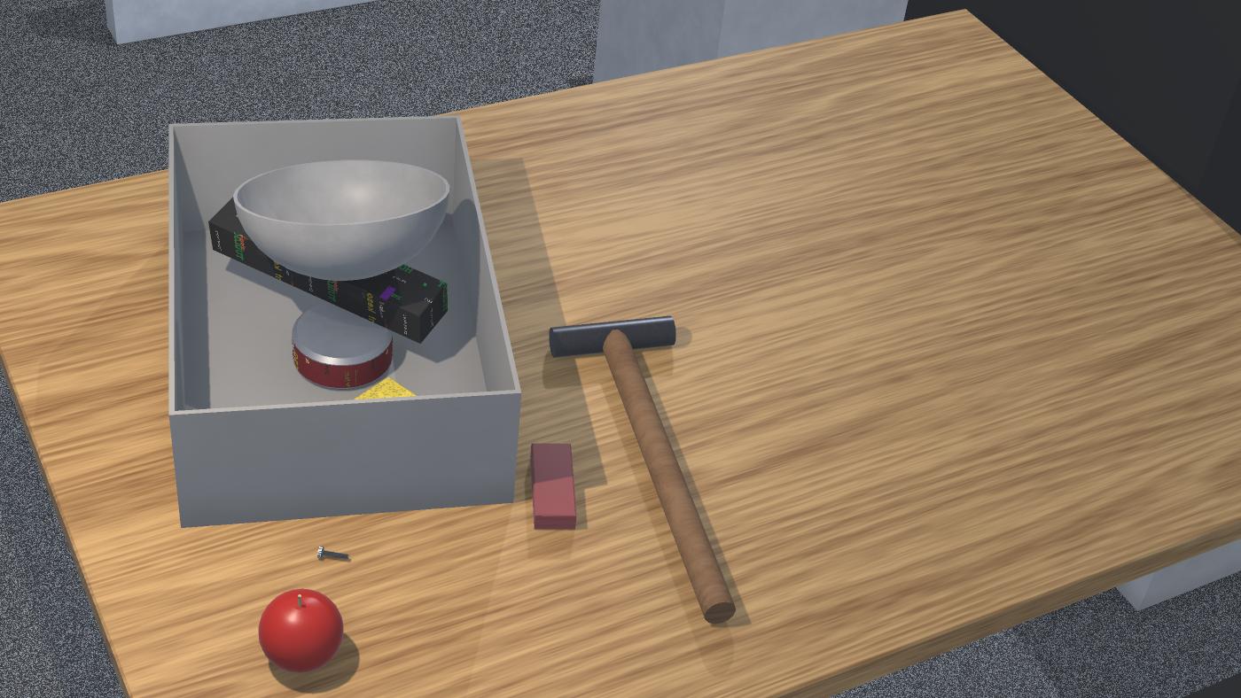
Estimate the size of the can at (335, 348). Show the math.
True size ≈ 8.6 cm
Opposite edges: (292, 329), (385, 371)
Apparent size = √((385 − 292)² + (371 − 329)²) = 102 px
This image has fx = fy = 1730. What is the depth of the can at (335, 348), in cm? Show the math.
Depth = focal length × true size ÷ apparent size = 1730 × 8.6 ÷ 102 = 145.9 cm
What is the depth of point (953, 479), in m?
1.464
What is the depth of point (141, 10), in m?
3.154
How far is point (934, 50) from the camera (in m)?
2.003
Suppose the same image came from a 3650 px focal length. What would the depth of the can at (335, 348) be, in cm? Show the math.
Depth = focal length × true size ÷ apparent size = 3650 × 8.6 ÷ 102 = 307.7 cm
